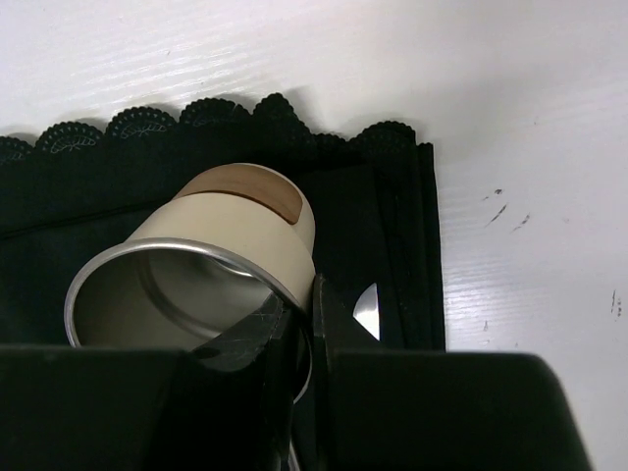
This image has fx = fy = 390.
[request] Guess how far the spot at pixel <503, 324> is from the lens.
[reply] roughly 0.217 metres
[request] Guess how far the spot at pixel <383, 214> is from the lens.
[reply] roughly 0.194 metres
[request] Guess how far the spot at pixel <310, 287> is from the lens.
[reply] roughly 0.130 metres
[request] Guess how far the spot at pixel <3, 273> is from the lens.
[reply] roughly 0.212 metres
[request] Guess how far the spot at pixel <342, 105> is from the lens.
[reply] roughly 0.184 metres
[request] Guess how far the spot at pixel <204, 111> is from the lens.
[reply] roughly 0.179 metres
